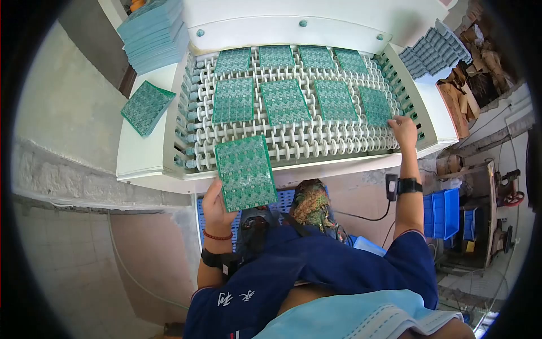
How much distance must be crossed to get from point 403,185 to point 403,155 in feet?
0.257

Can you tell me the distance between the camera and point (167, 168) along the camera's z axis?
1.001 feet

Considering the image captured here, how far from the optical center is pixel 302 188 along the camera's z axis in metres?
0.806

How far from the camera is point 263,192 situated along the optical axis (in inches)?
13.24

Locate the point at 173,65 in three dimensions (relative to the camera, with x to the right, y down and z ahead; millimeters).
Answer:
(-273, -279, 338)

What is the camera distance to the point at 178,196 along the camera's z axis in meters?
1.050

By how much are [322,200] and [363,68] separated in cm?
53.4

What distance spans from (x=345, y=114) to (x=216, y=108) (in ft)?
1.120

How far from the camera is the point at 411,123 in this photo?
1.165ft

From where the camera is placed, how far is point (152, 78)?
1.101 ft

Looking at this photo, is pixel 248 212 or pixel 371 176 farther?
pixel 371 176

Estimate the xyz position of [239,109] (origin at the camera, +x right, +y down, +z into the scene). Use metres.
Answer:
(-0.094, -0.155, 0.412)

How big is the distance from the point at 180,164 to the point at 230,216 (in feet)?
0.568

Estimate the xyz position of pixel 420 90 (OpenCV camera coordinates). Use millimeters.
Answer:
(463, -260, 372)

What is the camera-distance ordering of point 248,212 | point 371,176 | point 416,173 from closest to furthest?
point 416,173
point 248,212
point 371,176

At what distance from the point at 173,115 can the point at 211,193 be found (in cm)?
20.8

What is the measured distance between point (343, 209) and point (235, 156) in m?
1.211

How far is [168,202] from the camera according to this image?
923 mm

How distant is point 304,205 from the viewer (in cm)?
66.8

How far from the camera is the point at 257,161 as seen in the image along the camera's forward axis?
343 mm

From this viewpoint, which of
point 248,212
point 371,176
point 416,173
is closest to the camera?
point 416,173
